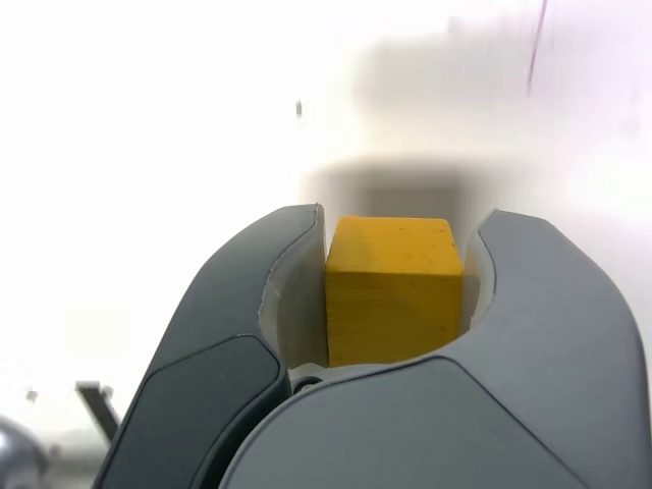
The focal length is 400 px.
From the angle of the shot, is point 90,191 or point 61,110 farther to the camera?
point 90,191

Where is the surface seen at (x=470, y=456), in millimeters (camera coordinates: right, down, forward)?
(19, 27, 50)

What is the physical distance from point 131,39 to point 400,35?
0.123m

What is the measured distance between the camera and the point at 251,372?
0.069 meters

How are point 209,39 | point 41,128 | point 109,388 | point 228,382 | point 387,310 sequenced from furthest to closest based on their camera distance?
1. point 109,388
2. point 41,128
3. point 209,39
4. point 387,310
5. point 228,382

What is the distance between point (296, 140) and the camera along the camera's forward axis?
19.9 centimetres

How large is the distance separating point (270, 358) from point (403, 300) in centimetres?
5.0

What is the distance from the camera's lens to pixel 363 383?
0.060 m

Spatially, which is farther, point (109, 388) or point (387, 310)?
point (109, 388)

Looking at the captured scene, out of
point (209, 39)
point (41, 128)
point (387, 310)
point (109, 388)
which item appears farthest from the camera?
point (109, 388)

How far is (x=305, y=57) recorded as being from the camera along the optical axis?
18.1 centimetres

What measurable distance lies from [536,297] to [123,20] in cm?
20.1

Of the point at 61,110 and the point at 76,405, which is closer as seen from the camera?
the point at 61,110

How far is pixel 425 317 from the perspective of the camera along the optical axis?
111mm

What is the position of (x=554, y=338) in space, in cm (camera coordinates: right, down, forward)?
(3.7, 1.5, 6.3)

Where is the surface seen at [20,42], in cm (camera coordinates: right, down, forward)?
(-14.2, -9.5, 18.6)

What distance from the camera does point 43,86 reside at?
0.638ft

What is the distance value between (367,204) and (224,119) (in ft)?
0.277

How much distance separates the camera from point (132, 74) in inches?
7.45

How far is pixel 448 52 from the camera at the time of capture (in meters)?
0.176

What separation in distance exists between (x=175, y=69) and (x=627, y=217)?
240 mm

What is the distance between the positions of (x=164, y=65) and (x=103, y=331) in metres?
0.183

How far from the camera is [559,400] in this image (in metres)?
0.055
